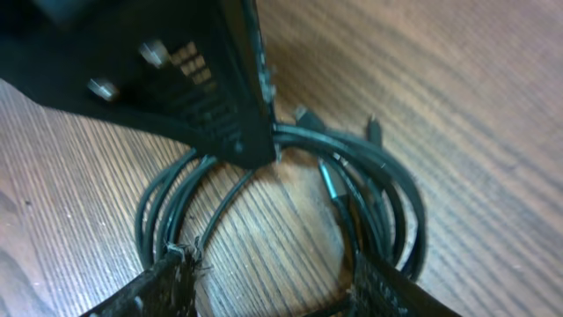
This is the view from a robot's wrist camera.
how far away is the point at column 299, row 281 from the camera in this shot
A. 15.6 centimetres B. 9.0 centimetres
A.
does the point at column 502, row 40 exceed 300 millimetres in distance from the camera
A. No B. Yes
A.
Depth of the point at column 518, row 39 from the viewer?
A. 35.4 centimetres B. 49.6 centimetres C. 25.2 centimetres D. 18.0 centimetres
D.
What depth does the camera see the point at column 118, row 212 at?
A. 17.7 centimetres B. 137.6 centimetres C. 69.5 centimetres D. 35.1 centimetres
A.
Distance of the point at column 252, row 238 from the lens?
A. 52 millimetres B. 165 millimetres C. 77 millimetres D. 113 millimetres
B.
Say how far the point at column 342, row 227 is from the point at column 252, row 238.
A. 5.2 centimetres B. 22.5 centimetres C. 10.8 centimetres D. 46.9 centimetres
A.
